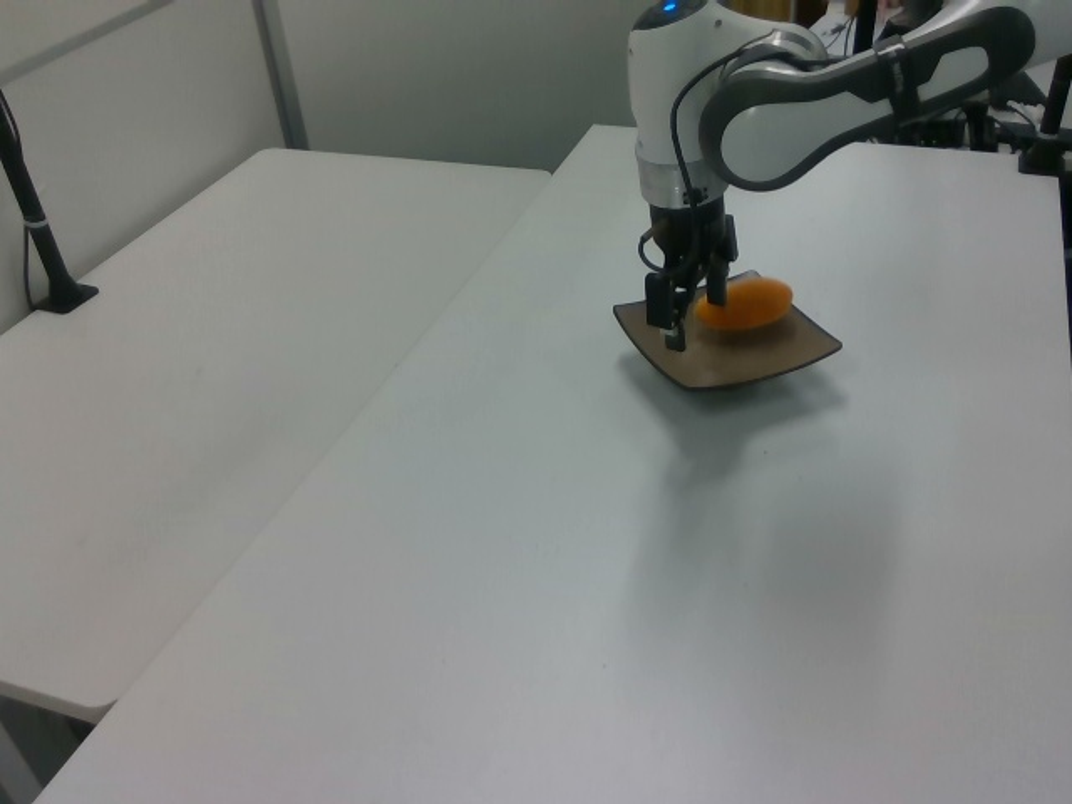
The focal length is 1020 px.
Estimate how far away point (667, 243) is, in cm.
103.3
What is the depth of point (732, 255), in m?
1.126
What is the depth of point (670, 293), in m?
1.034
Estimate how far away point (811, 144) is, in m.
0.836
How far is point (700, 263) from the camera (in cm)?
105.3
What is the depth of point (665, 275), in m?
1.028
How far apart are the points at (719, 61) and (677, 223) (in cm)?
16.2
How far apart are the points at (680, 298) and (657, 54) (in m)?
0.260
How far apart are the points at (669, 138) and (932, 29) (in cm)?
24.7
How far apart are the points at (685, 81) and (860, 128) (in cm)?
16.7
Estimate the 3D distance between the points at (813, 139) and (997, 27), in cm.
15.3
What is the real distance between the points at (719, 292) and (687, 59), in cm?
30.8
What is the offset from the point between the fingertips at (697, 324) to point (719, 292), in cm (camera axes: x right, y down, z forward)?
2.6, -3.6, 1.1
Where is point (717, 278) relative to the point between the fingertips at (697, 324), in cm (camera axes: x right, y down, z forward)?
2.2, -5.0, 0.1
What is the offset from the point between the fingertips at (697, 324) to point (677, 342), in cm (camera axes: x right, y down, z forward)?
-2.8, 2.3, -4.2
